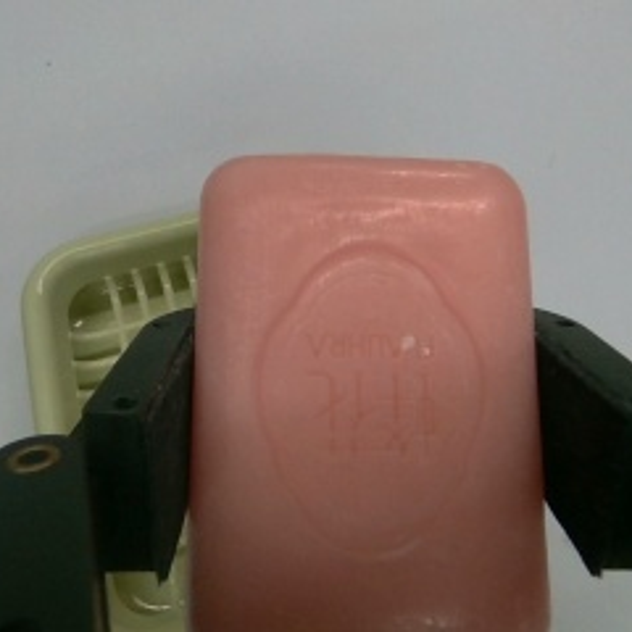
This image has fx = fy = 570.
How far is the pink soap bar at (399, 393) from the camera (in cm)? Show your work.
True span: about 4.9 cm
Edge pixels: (196, 393), (535, 393)
Span in pixels = 535 - 196 = 339 px
Depth = focal length * true span / span in pixels = 570 * 4.9 / 339 = 8.2 cm
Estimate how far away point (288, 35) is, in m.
0.248
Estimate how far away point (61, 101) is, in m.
0.234
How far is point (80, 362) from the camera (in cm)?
17.9
